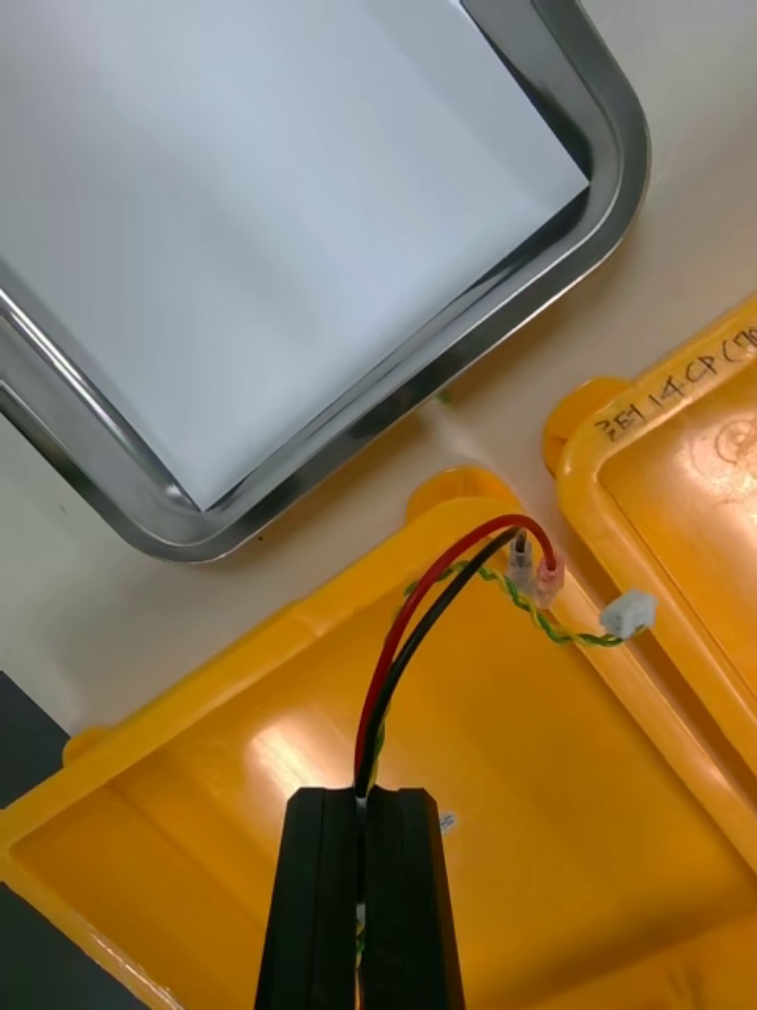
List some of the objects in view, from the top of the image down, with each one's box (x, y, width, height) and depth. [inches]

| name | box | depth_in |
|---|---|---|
| metal tray | [0, 0, 650, 562] | 8.0 |
| white paper sheet | [0, 0, 587, 508] | 9.9 |
| yellow plastic tray | [544, 297, 213, 475] | 10.7 |
| yellow plastic tray | [0, 470, 757, 540] | 13.6 |

